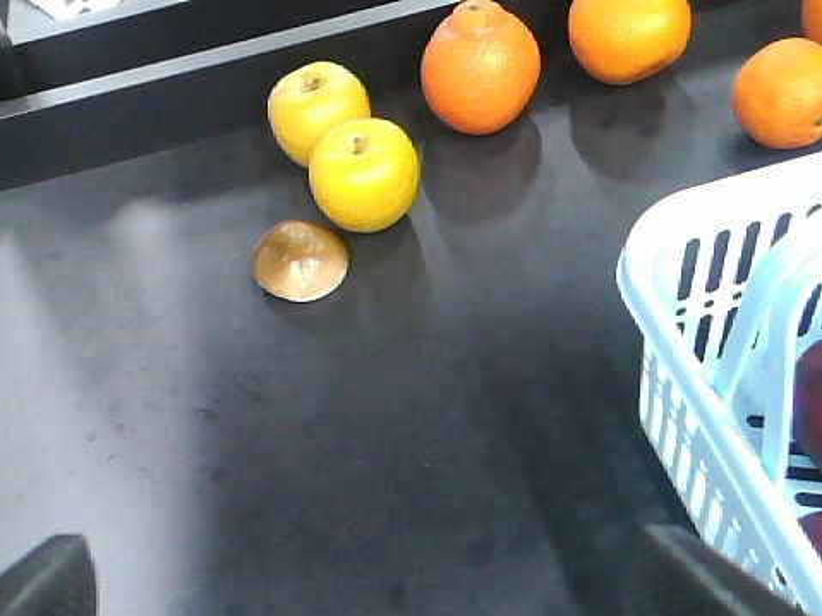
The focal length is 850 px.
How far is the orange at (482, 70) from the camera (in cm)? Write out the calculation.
True span ≈ 8.8 cm
Edge pixels: (433, 36), (527, 102)
Span in pixels = √((527 - 433)² + (102 - 36)²) = 115 px
Depth = focal length · true span / span in pixels = 850 · 8.8 / 115 = 65.0 cm
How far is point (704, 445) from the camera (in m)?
0.393
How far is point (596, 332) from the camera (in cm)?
56.4
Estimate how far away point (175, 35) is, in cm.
76.9
